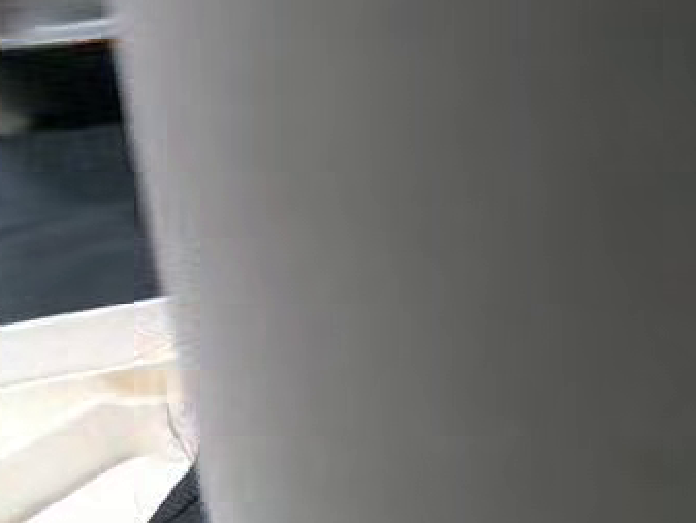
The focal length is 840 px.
Depth reading at the point at (469, 60)? Use a full sentence.
Answer: Seen from the camera, the point at (469, 60) lies at a depth of 41 millimetres.
Distance of the point at (484, 280) from camera < 90 millimetres? (yes/no)
Answer: yes
Range to the point at (422, 205)? Use a full sentence.
Answer: The estimated depth of the point at (422, 205) from the camera is 44 millimetres.
Please report the distance between the lens and the point at (25, 443). Use a full sentence.
Answer: In camera coordinates, the point at (25, 443) has a depth of 292 millimetres.
Tell me how far into the scene the point at (672, 486) sits, measured from the camera. Use a full sentence.
Answer: Seen from the camera, the point at (672, 486) lies at a depth of 48 millimetres.
Could you estimate how far the point at (60, 344) is from the camera? Use a full sentence.
Answer: The camera sees the point at (60, 344) at a depth of 346 millimetres.
I want to know how far the point at (455, 98) is from the camera. Use a full sentence.
Answer: The range from the camera to the point at (455, 98) is 42 millimetres.
